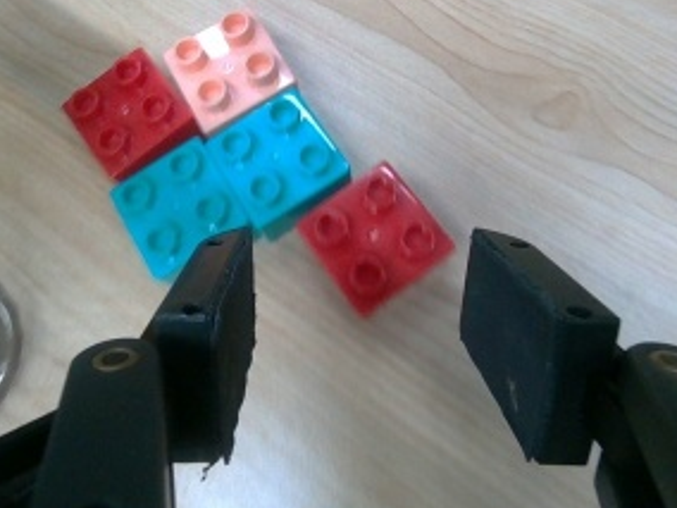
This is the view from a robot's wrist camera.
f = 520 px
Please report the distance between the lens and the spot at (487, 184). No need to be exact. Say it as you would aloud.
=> one hundred sixty-one millimetres
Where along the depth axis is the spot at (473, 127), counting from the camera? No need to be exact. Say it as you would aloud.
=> one hundred sixty-four millimetres
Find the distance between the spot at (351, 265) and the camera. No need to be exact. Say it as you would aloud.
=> one hundred thirty-eight millimetres
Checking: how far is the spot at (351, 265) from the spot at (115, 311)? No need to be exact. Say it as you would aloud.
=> seventy-nine millimetres
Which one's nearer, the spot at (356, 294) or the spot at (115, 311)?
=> the spot at (356, 294)
